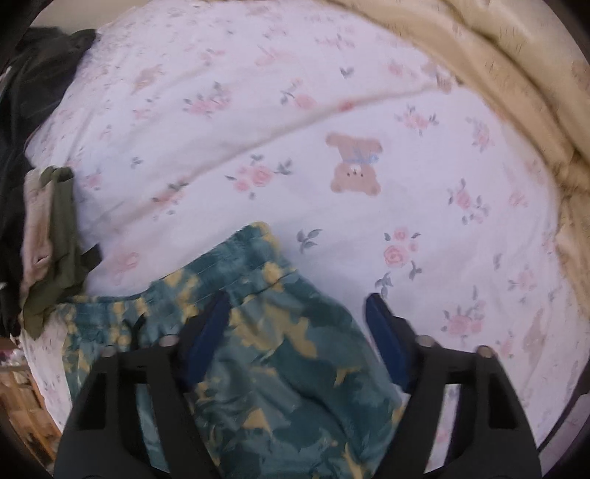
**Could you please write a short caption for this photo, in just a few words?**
Gripper over clothing on floral fabric

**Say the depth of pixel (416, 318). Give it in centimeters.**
15.3 cm.

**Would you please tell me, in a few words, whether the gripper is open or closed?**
The gripper is open

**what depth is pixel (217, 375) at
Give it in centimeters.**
14.0 cm.

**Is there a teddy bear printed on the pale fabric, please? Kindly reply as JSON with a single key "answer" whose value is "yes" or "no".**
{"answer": "yes"}

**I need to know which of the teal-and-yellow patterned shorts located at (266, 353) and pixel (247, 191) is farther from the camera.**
Pixel (247, 191).

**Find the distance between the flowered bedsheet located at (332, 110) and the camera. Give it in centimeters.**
19.1 cm.

